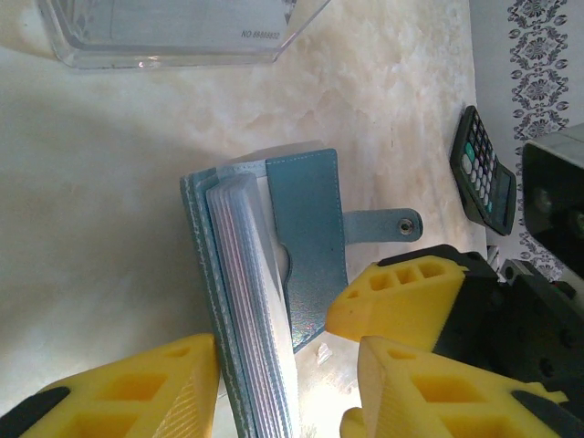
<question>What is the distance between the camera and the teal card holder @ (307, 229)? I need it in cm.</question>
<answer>About 19.0cm.</answer>
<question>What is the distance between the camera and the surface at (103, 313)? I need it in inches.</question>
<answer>About 4.7in from the camera.</answer>
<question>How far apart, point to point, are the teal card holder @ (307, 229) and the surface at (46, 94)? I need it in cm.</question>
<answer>~12.5cm</answer>
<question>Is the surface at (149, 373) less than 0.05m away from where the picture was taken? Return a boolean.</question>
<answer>False</answer>
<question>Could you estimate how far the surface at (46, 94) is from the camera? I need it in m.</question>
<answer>I'd say 0.108m.</answer>
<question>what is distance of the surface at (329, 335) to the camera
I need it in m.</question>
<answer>The surface at (329, 335) sits about 0.222m away.</answer>
